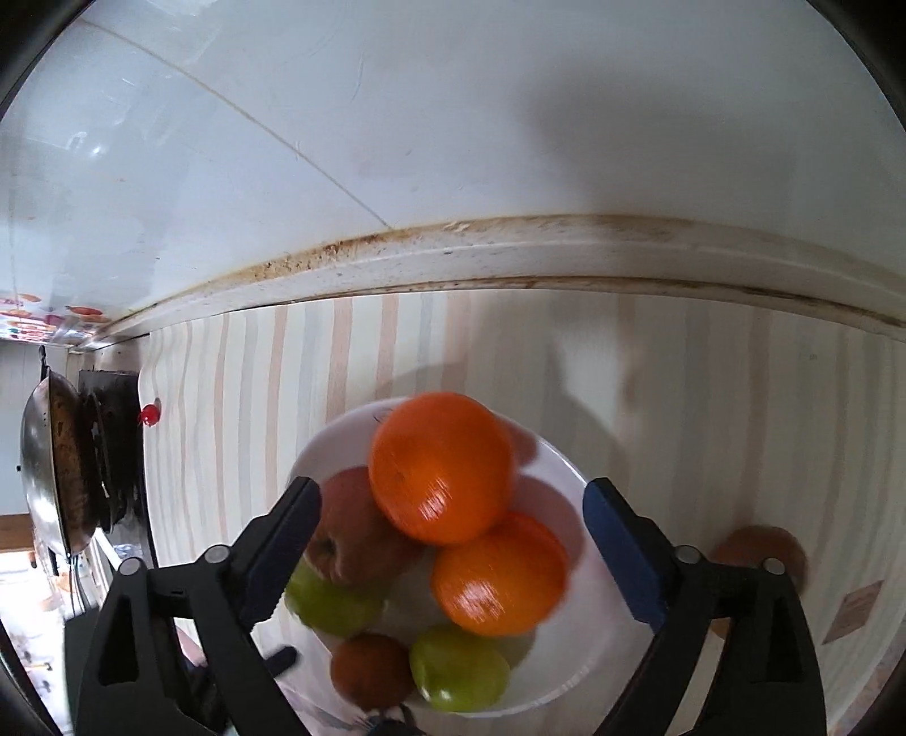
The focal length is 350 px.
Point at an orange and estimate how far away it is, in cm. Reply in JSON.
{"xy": [441, 466], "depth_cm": 11.8}
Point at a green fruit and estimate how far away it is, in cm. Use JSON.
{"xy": [460, 673], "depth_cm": 13.2}
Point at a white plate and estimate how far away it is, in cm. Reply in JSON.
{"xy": [589, 622], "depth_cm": 13.9}
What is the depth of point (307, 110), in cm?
7.3
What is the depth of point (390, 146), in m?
0.096
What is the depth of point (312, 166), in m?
0.103
